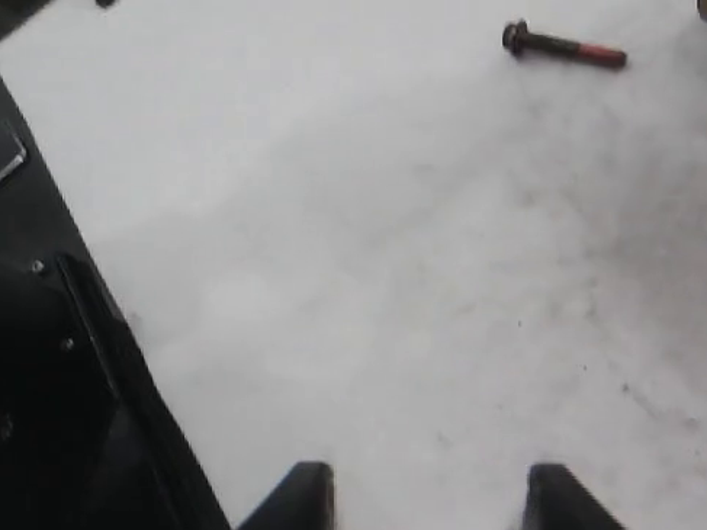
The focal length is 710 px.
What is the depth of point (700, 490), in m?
0.306
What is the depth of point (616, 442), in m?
0.325
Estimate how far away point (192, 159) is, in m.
0.487
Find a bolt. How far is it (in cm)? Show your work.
Position in the image: (521, 39)
Edges: (502, 36), (622, 51)
Apparent span = √((622 - 502)² + (51 - 36)²) = 121 px
Physical span ≈ 7.1 cm
Distance from the camera = focal length × physical span / apparent span = 710 × 7.1 / 121 = 41.7 cm
